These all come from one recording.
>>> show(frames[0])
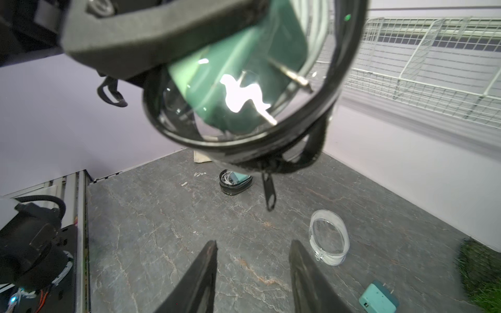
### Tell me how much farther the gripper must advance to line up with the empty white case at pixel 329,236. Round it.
22 cm

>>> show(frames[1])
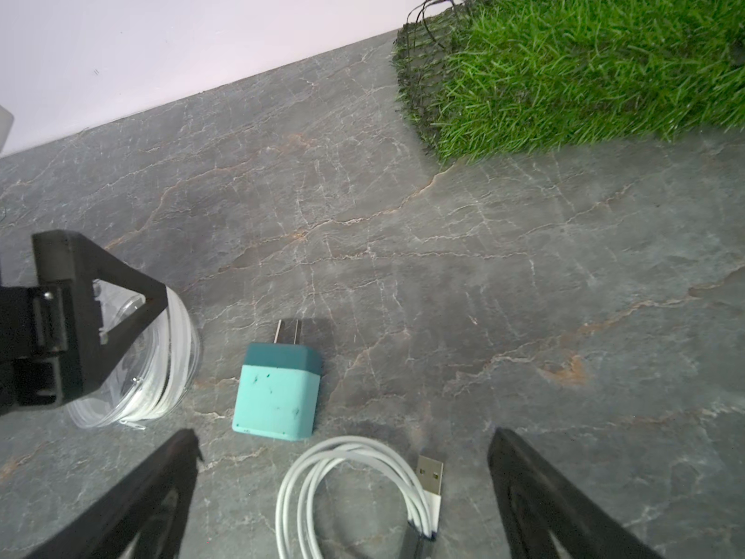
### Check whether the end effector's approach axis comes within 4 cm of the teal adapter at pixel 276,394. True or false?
false

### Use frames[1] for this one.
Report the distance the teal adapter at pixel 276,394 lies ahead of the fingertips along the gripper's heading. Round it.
6 cm

